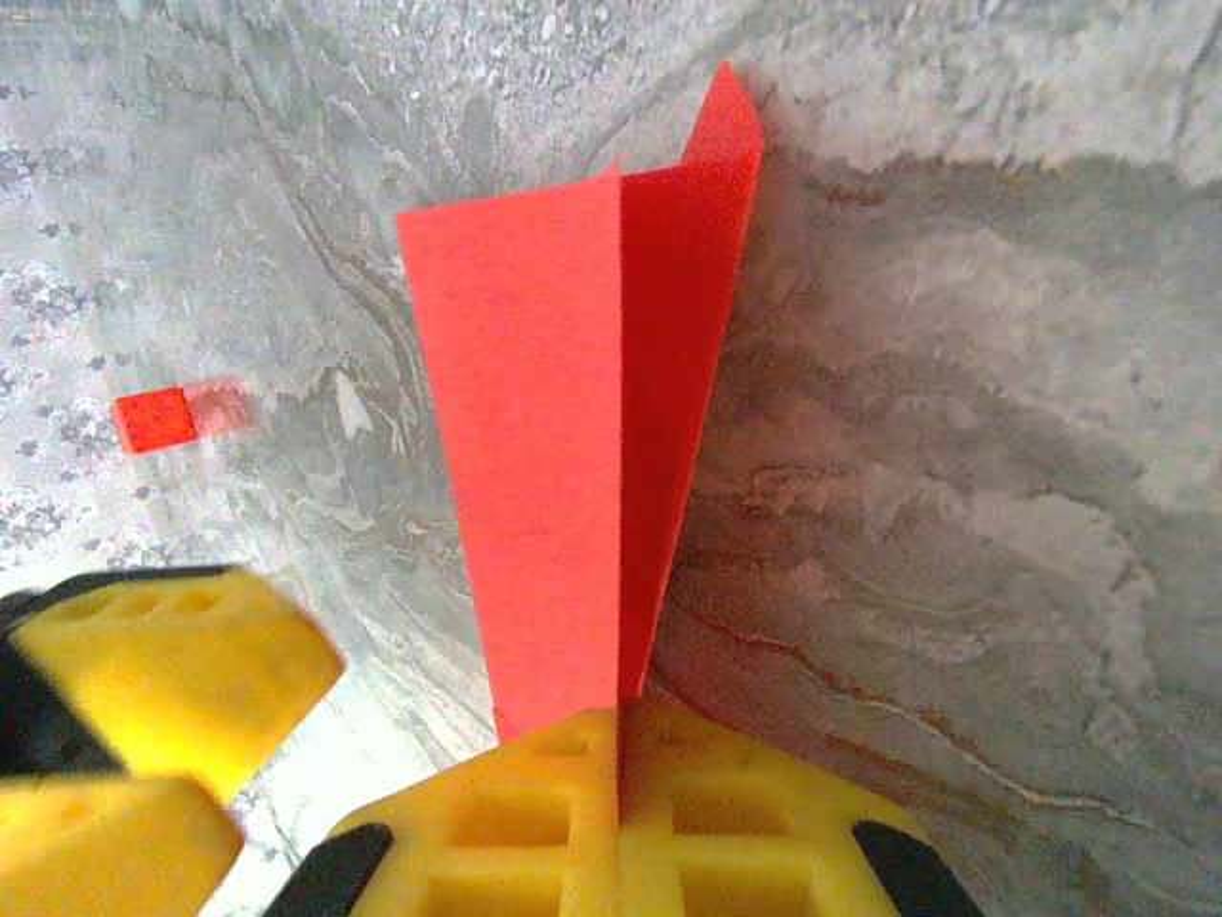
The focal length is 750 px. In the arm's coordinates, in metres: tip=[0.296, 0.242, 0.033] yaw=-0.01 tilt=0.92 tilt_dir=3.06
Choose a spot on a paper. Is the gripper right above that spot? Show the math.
Paper: at (556, 423)
Where the gripper would land: (722, 683)
Offset right in the picture: about -0.029 m
Offset up in the picture: about 0.032 m
Picture right, in the arm's axes = (cos(yaw), sin(yaw)) = (cos(-0.01), sin(-0.01)) = (1.000, -0.010)
Picture up, in the arm's axes = (-sin(yaw), cos(yaw)) = (0.010, 1.000)
Move = offset right * picture right + offset up * picture up = -0.029 * (1.000, -0.010) + 0.032 * (0.010, 1.000) = (-0.029, 0.032) m
Goal = tip + move = (0.296, 0.242) + (-0.029, 0.032) = (0.267, 0.274) m
Length of the move = sqrt((-0.029)^2 + 0.032^2) = 0.043 m
Lined up (within 0.02 m)? 0.043 >= 0.02, so no
